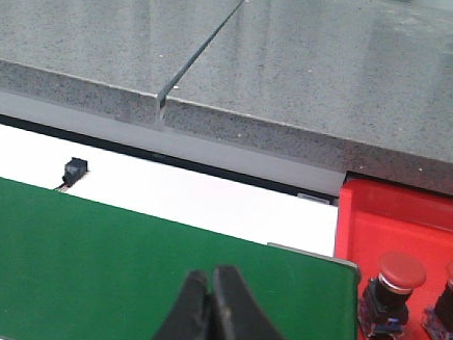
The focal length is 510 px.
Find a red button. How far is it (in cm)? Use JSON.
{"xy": [403, 271], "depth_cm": 40.7}
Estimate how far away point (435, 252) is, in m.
0.551
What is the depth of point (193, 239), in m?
0.424
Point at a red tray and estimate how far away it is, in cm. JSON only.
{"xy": [382, 217], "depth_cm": 58.9}
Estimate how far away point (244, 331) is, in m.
0.086
